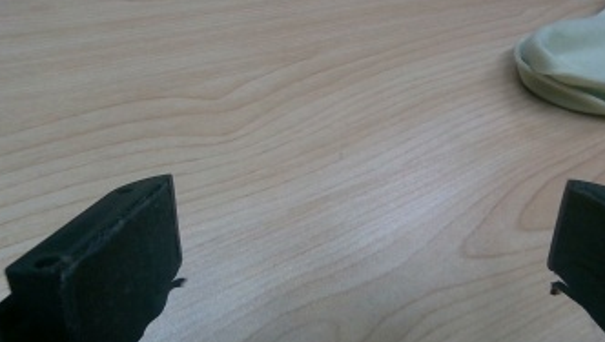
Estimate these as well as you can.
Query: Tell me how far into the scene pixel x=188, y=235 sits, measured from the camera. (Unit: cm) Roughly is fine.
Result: 14 cm.
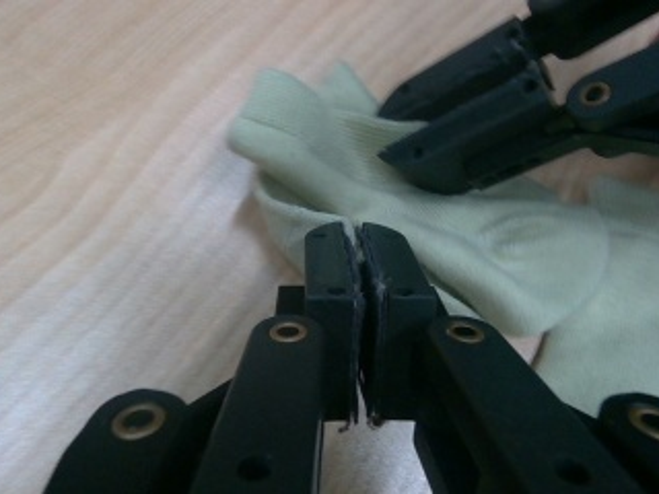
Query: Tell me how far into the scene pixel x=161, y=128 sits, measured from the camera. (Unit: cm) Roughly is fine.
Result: 13 cm.
